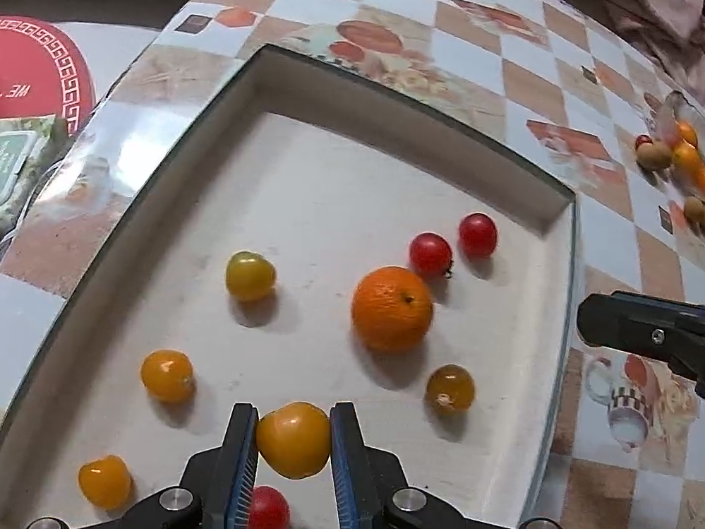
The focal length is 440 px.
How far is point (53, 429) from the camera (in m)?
0.166
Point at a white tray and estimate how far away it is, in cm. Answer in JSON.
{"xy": [311, 167], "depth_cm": 23.3}
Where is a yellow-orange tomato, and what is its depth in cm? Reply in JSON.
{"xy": [166, 371], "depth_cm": 16.5}
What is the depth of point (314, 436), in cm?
10.7
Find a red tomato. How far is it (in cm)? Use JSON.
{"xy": [475, 231], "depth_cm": 21.2}
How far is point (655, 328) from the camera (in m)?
0.107
